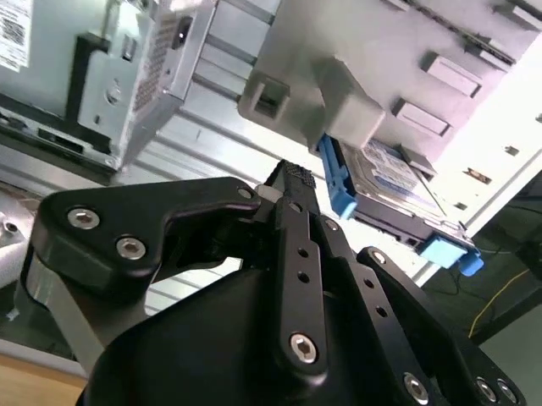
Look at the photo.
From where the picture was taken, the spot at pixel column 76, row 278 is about 0.069 m away.
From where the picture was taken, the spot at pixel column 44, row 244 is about 0.068 m away.
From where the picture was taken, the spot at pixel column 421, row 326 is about 0.098 m away.
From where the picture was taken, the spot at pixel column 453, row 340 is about 0.090 m away.
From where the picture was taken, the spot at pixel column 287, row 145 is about 0.368 m away.
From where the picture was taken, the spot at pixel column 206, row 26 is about 0.301 m away.
